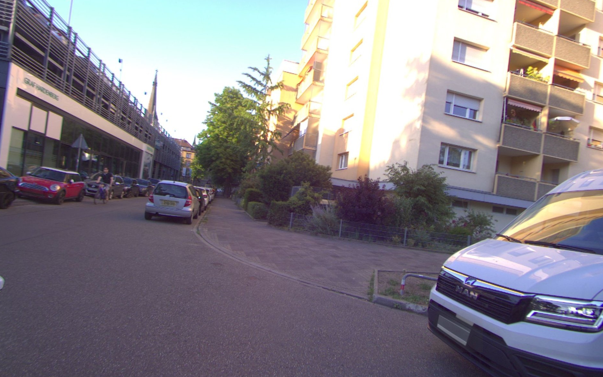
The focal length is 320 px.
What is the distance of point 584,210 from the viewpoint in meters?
4.27

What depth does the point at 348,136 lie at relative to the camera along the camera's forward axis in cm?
2441

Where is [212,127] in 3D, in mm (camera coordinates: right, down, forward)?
(-13291, -8827, 48071)

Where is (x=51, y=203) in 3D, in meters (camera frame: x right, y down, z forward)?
(-10.98, 0.63, 13.93)

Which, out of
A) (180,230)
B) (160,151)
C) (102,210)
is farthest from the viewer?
(160,151)

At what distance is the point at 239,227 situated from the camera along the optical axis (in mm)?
13251

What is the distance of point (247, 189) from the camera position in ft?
85.6

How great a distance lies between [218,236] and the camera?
34.8ft

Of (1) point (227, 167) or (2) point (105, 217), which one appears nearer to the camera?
(2) point (105, 217)

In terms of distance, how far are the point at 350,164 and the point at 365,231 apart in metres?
11.0

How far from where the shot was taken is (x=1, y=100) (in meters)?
14.9

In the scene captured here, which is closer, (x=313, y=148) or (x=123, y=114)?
(x=313, y=148)

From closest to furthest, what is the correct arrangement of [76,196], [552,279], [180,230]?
[552,279] < [180,230] < [76,196]

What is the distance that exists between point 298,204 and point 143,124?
33446mm

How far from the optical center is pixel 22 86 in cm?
1586

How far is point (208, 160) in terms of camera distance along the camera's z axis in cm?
4851

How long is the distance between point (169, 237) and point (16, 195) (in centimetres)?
632

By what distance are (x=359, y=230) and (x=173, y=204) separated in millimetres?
7367

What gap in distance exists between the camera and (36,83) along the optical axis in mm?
17025

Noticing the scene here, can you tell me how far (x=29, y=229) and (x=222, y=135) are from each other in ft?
135

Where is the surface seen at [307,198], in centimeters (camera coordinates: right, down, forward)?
(28, 43, 1430)

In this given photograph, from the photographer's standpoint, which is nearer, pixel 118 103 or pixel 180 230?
pixel 180 230

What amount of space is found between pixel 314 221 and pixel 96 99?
71.4ft
